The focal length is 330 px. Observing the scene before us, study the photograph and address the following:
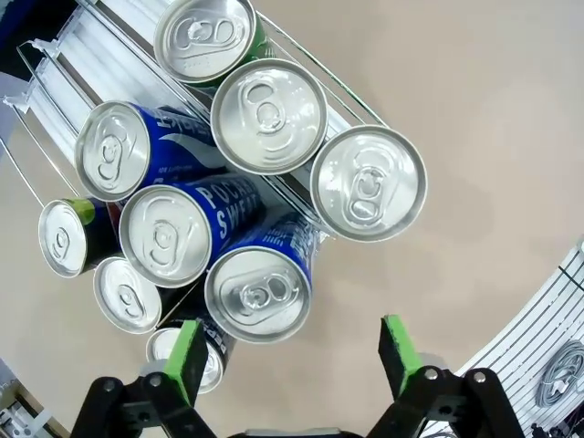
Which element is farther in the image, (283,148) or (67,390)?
(67,390)

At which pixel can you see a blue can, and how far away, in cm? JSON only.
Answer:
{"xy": [263, 290], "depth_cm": 15.3}

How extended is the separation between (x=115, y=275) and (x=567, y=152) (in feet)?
1.360

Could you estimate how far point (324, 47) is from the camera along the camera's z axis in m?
0.255

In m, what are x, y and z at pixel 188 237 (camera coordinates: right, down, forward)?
(-0.050, 0.008, 0.151)

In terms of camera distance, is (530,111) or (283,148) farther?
(530,111)

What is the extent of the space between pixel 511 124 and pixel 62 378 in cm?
65.6

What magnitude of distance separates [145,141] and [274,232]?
0.087 metres

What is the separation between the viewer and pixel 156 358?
0.617ft

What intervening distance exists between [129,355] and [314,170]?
343 mm

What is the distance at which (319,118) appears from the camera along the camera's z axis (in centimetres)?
13.8

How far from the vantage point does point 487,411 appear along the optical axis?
0.241 ft

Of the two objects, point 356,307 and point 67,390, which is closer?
point 356,307

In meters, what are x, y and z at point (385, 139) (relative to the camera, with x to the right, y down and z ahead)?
(0.040, -0.035, 0.135)

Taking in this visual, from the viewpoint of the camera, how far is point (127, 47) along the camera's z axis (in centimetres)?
26.6

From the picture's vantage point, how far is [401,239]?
0.935 feet

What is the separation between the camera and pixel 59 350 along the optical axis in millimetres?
356

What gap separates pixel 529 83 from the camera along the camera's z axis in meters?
0.242
